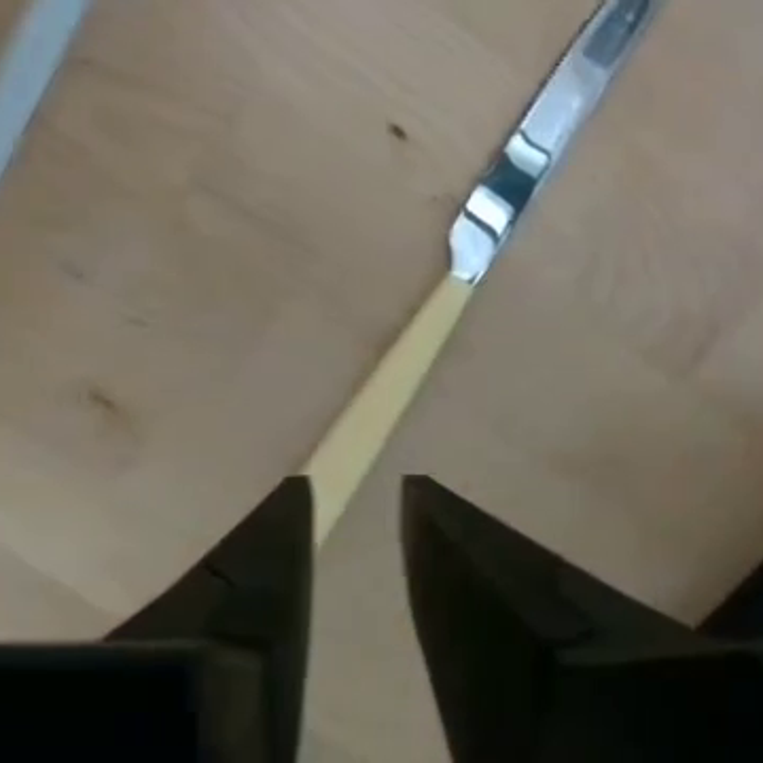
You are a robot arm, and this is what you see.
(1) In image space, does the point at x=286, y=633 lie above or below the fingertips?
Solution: Below.
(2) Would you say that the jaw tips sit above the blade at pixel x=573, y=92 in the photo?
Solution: No.
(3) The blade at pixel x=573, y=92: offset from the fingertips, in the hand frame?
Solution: 76 millimetres right / 68 millimetres up / 131 millimetres forward.
